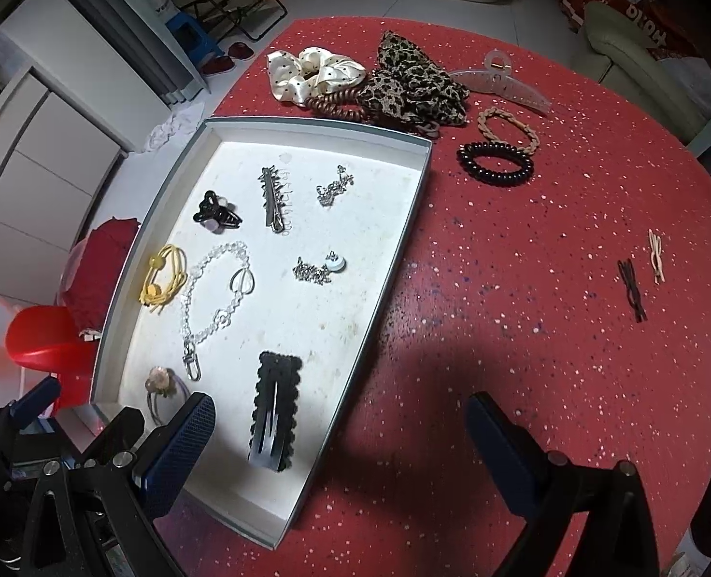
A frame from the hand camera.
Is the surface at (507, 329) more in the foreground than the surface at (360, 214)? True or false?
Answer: true
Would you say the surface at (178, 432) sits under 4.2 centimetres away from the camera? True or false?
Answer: false
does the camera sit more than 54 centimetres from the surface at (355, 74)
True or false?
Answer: false
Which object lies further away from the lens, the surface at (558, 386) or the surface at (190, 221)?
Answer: surface at (190, 221)
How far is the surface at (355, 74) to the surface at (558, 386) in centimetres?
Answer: 30.7
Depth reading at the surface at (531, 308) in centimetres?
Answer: 18.1
